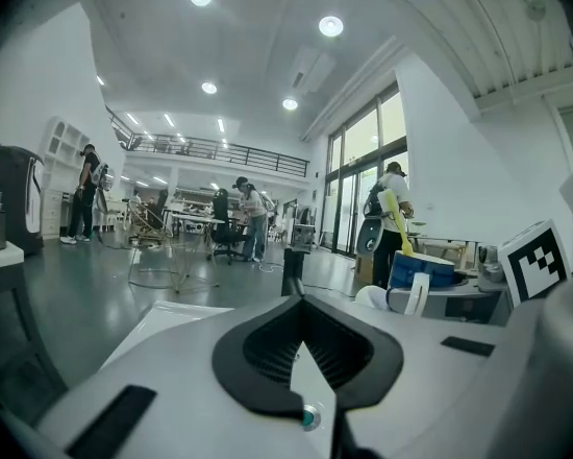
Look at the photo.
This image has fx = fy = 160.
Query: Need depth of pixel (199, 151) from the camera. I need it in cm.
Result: ~517.9 cm
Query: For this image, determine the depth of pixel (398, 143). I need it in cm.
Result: ~252.5 cm
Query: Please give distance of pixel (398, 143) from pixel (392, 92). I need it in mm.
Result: ~1645 mm
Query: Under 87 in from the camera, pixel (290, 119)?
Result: no
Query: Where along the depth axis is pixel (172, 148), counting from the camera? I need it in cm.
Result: ~484.3 cm
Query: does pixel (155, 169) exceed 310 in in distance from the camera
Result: no
